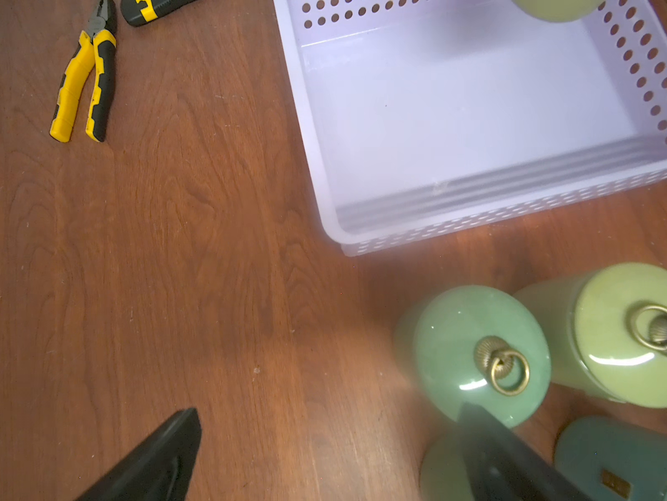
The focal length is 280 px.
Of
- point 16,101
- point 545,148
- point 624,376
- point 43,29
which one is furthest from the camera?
point 43,29

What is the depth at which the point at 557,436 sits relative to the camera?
0.752 feet

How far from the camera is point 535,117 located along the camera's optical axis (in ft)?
0.958

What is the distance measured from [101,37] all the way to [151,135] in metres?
0.119

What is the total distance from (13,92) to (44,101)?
4.1cm

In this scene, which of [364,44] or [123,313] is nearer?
[123,313]

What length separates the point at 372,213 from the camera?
0.275 meters

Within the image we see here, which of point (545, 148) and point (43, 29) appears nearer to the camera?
point (545, 148)

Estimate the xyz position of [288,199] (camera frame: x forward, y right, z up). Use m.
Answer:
(0.282, -0.046, 0.047)

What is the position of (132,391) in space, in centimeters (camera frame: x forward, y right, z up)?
(24.6, -18.0, -11.8)

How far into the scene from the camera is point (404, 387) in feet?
0.792

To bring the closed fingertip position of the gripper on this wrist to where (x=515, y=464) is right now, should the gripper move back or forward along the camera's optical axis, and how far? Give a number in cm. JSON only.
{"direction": "back", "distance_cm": 2.5}

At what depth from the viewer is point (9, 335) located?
26.0 centimetres

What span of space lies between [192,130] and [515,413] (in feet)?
1.177

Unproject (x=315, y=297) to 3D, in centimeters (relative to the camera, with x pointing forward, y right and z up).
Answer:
(26.0, -1.7, -4.2)

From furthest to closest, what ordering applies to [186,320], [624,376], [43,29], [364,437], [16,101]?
[43,29], [16,101], [186,320], [364,437], [624,376]

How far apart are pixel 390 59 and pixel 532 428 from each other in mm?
360

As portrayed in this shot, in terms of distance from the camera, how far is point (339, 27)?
1.026ft

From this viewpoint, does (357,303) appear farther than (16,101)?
No

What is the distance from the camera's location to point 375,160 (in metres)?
0.288

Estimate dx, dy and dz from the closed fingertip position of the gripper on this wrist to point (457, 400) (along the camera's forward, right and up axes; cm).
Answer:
(6.3, 7.1, -2.7)

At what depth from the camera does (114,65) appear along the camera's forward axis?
1.061ft

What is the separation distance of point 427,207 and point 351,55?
0.183 meters

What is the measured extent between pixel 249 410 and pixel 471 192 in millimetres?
280

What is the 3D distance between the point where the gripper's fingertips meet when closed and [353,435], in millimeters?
170

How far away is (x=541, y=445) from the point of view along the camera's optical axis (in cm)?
22.8

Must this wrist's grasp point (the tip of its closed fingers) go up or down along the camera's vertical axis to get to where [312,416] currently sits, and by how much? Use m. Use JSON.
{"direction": "down", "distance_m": 0.081}
